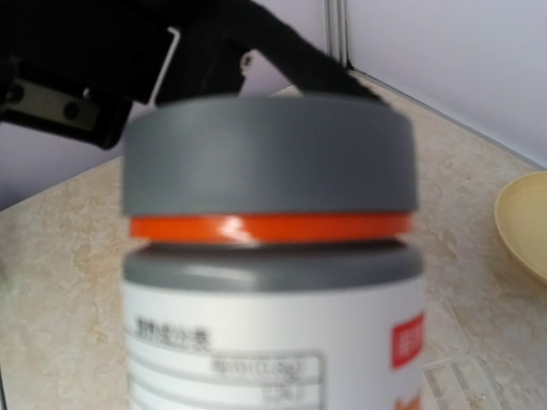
**i wonder if the grey cap is wider than 4 cm**
no

**Please compute the straight-line distance between the grey cap @ (268,154) and the tan plate @ (525,223).**
51.9 cm

**Who's farther from the camera here, the grey cap or the tan plate?**
the tan plate

